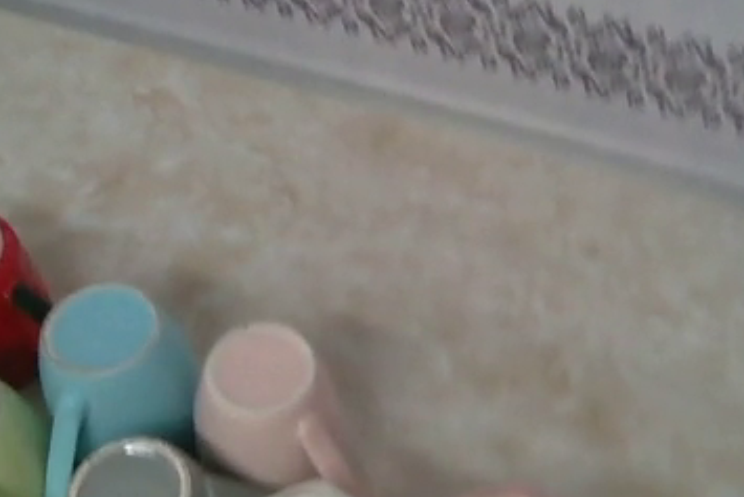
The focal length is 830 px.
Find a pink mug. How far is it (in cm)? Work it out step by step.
Pixel: (269, 414)
Edges: (198, 398), (340, 412)
Size in the image = √((340 − 198)² + (412 − 398)²) = 143 px
Real size ≈ 6.9 cm
Distance from the camera = focal length × real size ÷ size in the image = 830 × 6.9 ÷ 143 = 40.0 cm
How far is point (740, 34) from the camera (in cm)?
57.5
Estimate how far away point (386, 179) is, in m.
0.628
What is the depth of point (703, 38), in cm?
58.7
